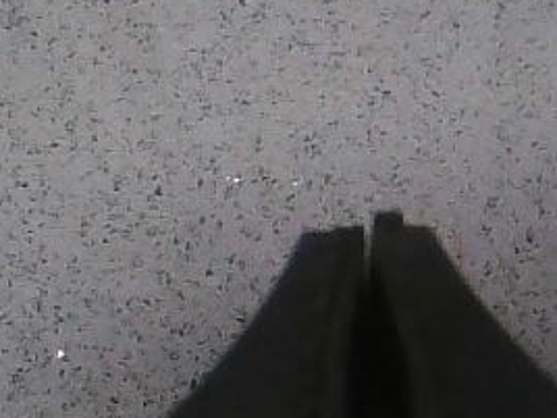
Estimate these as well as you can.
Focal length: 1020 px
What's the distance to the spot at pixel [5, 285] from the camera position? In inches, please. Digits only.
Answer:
15.4
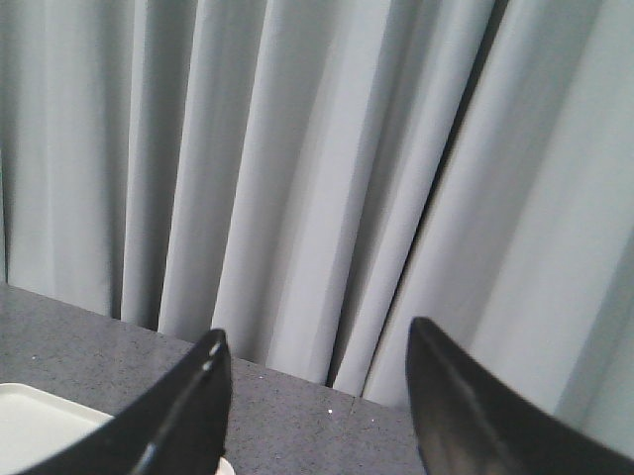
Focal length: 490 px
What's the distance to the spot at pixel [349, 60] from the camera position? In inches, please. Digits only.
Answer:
23.4
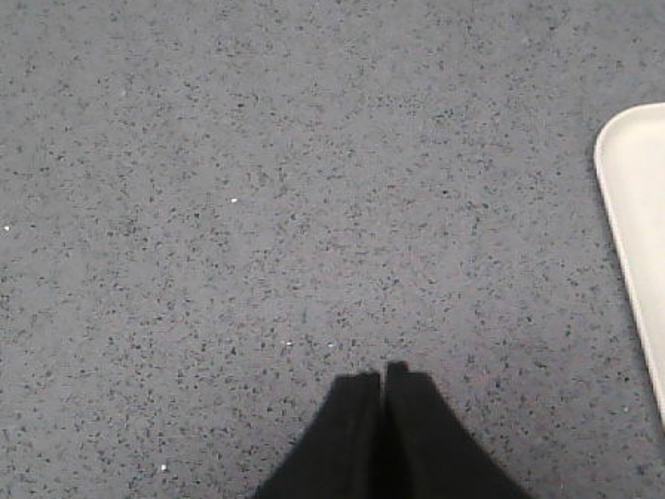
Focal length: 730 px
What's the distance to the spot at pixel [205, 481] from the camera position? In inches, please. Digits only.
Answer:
14.2
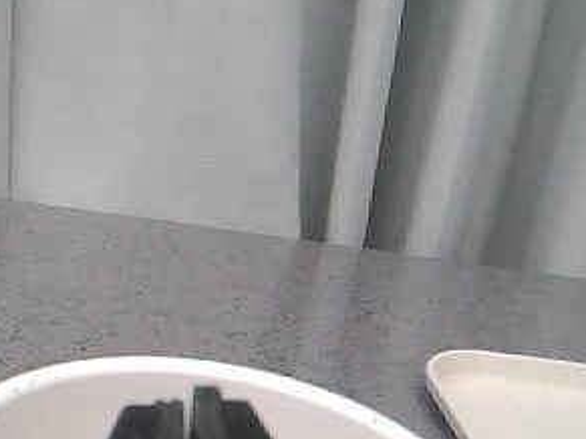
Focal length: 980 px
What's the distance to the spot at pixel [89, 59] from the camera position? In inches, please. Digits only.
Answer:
24.3
